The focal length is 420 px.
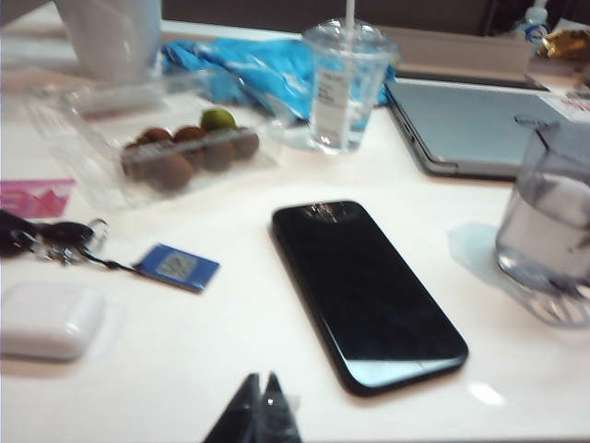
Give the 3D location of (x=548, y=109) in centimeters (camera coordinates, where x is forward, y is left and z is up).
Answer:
(57.7, -33.6, 15.5)

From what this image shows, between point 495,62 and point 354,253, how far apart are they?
63.9 centimetres

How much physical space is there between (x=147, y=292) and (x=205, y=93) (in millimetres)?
320

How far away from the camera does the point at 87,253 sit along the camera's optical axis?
0.287 metres

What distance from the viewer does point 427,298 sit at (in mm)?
279

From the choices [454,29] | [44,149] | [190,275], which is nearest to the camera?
[190,275]

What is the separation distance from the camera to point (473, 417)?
0.747ft

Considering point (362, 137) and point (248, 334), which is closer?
point (248, 334)

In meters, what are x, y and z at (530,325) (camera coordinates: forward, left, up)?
(0.286, -0.155, -0.070)

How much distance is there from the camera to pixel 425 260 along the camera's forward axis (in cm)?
32.7

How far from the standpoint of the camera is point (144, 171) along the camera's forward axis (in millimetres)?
316

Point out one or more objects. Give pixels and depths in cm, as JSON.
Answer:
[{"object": "black phone", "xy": [364, 290], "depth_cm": 27.9}, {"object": "fruit box", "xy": [175, 149], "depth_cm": 31.3}, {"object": "white earbud case", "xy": [46, 318], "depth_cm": 22.2}]

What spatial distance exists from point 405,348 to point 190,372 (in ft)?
0.404

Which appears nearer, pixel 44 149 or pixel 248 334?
pixel 248 334

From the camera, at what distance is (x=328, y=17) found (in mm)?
761

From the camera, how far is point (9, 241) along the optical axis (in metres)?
0.278

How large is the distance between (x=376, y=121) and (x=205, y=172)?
263mm

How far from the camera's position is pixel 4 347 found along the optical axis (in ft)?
0.715
